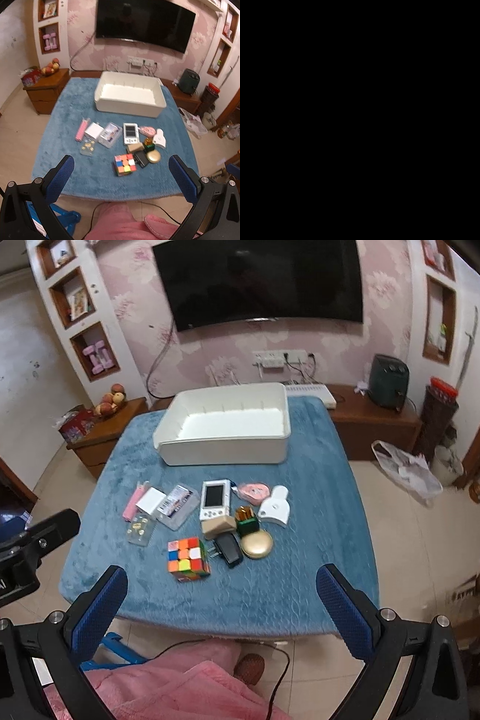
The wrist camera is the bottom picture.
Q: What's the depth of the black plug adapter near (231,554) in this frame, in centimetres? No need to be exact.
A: The depth is 36 cm.
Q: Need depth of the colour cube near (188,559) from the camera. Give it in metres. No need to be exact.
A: I'd say 0.33 m.
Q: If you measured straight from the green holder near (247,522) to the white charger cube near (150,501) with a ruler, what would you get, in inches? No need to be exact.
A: 8 in
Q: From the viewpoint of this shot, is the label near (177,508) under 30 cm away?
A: No
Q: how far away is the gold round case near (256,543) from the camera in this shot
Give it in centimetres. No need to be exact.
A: Maybe 37 cm.
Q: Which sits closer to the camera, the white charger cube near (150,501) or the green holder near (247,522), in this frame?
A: The green holder is closer to the camera.
